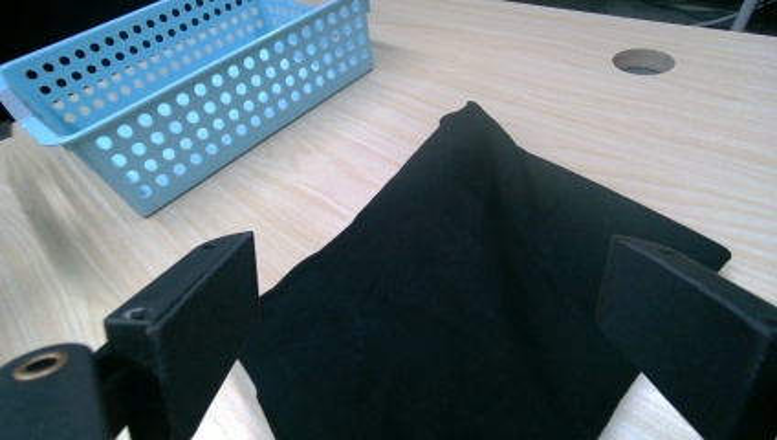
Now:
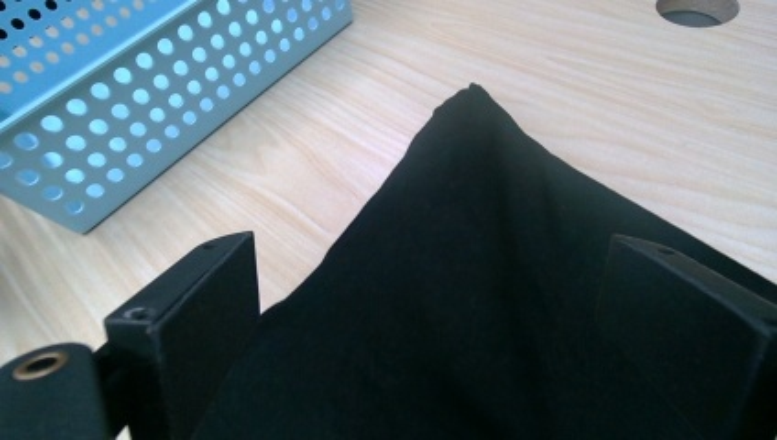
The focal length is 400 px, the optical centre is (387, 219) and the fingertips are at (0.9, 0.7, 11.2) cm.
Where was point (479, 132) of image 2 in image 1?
[475, 139]
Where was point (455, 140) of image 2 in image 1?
[455, 144]
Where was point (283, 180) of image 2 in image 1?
[315, 178]
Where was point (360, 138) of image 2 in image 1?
[380, 149]
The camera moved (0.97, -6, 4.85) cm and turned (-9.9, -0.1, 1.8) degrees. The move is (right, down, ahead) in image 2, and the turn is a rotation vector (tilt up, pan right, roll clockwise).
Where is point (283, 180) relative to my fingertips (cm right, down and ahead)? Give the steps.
In image 1: (315, 178)
Lens distortion: small
Without the rotation = (315, 178) rotated by (9.9, 0.1, -1.8) degrees = (311, 109)
Parallax in y = 109 - 180 = -71 px
Pixels from centre = 109 - 219 = -110 px
Depth = (focal length * move down - pixels from centre * move ahead) / parallax = (400 * (-6) - (-110) * 4.85) / (-71) = (-2400 - (-533.5)) / (-71) = -1866.5 / (-71) = 26.3 cm
Right of the camera = (x - centre x) * depth / focal length = (283 - 387) * 26.3 / 400 = -6.8 cm
Down from the camera = (y - centre y) * depth / focal length = (180 - 219) * 26.3 / 400 = -2.6 cm
From the fingertips = (right, down, depth) - fingertips = (-6.8, -2.6, 26.3) - (0.9, 0.7, 11.2) = (-7.7, -3.3, 15.1) cm
If I closed now, would that point be between the fingertips? no
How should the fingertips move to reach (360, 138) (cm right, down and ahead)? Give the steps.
In image 1: (380, 149)
Lens distortion: small
Without the rotation = (380, 149) rotated by (9.9, 0.1, -1.8) degrees = (377, 75)
Parallax in y = 75 - 138 = -63 px
Pixels from centre = 75 - 219 = -144 px
Depth = (focal length * move down - pixels from centre * move ahead) / parallax = (400 * (-6) - (-144) * 4.85) / (-63) = (-2400 - (-698.4)) / (-63) = -1701.6 / (-63) = 27.0 cm
Right of the camera = (x - centre x) * depth / focal length = (360 - 387) * 27.0 / 400 = -1.8 cm
Down from the camera = (y - centre y) * depth / focal length = (138 - 219) * 27.0 / 400 = -5.5 cm
From the fingertips = (right, down, depth) - fingertips = (-1.8, -5.5, 27.0) - (0.9, 0.7, 11.2) = (-2.7, -6.2, 15.8) cm
If I closed now, would that point be between the fingertips? no
